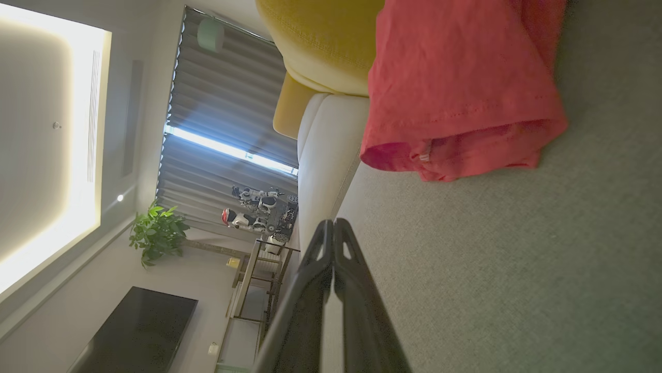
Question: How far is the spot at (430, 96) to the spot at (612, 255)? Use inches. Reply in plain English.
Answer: Approximately 4.8 in.

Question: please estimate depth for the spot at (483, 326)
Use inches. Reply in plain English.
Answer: The spot at (483, 326) sits about 6.0 in away.

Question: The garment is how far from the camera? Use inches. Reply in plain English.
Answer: 5.8 in, roughly.

